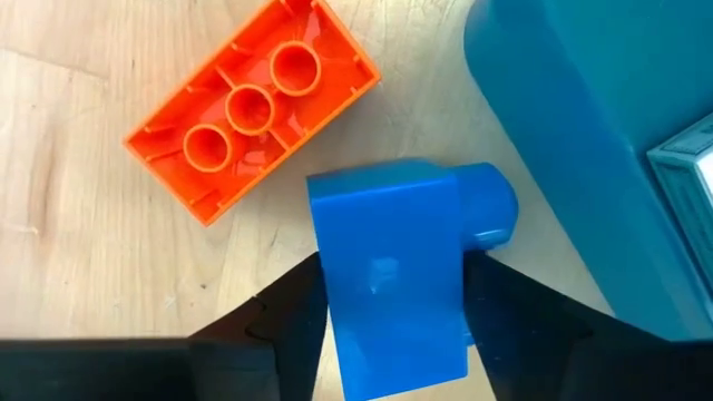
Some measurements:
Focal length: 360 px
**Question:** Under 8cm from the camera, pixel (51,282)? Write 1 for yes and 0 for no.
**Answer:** 0

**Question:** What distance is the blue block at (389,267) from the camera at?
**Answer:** 9.2cm

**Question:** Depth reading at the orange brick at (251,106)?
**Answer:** 9.3cm

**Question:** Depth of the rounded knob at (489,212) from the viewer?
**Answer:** 9.9cm

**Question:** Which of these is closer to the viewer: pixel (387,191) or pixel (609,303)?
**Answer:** pixel (387,191)

